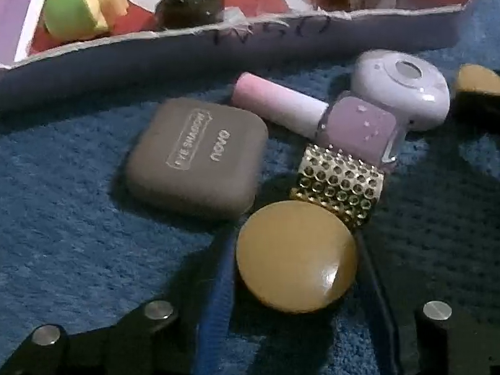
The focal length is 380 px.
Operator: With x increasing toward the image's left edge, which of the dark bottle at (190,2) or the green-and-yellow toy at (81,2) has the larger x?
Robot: The green-and-yellow toy.
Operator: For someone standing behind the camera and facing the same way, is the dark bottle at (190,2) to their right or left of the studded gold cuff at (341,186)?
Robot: Left.
